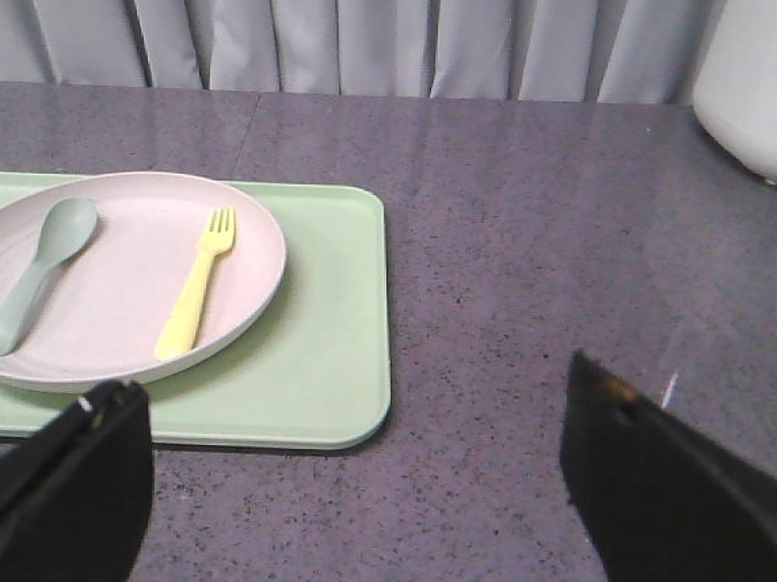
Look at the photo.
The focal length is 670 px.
Which side, left or right, should the arm veer to avoid clipping the fork located at (x=178, y=334)? Answer: right
Is a small leftward camera yaw a good way to centre the plate located at (x=106, y=307)? Answer: yes
